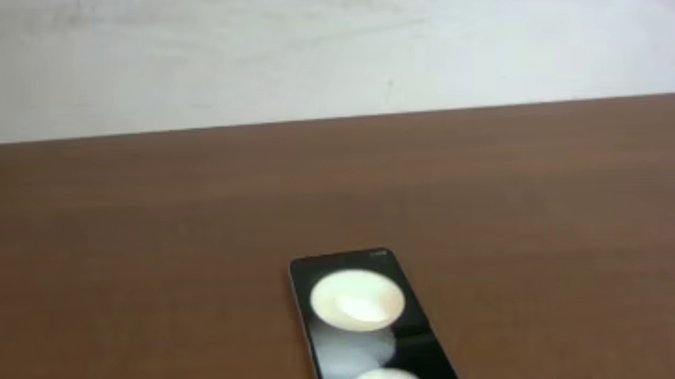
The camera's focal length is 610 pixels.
Looking at this photo, what's the depth of the spot at pixel [153, 281]? Answer: 395 mm
The spot at pixel [542, 209] is how far from the spot at pixel [450, 182]? Answer: 73 mm
Need depth of the spot at pixel [467, 374] from the camera. Answer: 327 mm
